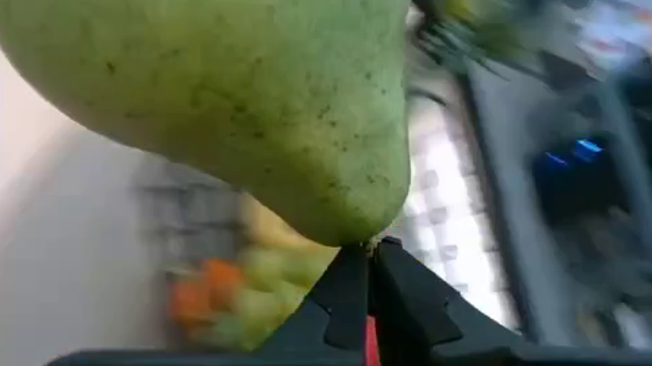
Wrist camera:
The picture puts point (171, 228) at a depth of 27.9 cm.
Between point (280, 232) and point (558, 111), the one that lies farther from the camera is point (558, 111).
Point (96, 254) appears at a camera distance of 24.3 cm.
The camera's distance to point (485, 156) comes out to 61.0 cm.
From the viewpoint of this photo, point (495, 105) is 294.3 cm away.
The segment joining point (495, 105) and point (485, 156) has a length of 255.0 cm.
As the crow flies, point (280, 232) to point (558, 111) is 362.6 cm.
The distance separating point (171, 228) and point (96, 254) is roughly 4.9 cm.
